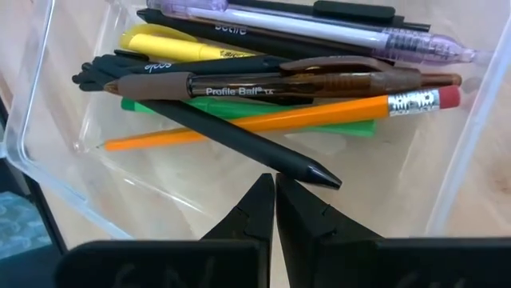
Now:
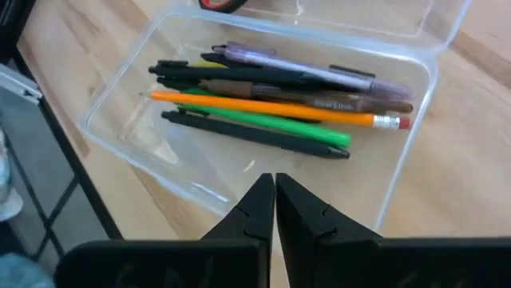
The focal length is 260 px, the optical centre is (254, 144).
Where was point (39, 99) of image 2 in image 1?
out of view
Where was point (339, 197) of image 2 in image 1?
hidden
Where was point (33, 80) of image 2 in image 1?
out of view
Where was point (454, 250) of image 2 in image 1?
on the gripper
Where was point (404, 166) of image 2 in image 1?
hidden
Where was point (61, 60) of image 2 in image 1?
out of view
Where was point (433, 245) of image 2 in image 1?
on the gripper
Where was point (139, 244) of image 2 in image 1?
on the gripper
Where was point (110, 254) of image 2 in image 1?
on the gripper
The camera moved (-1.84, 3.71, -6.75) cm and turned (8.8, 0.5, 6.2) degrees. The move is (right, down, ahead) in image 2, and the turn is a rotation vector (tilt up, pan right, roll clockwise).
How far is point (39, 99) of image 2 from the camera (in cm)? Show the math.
Match in image 1: out of view, so can't triangulate
Estimated depth ≈ 35.5 cm
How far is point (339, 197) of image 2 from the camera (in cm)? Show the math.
Match in image 1: hidden, so can't triangulate
Estimated depth ≈ 18.3 cm
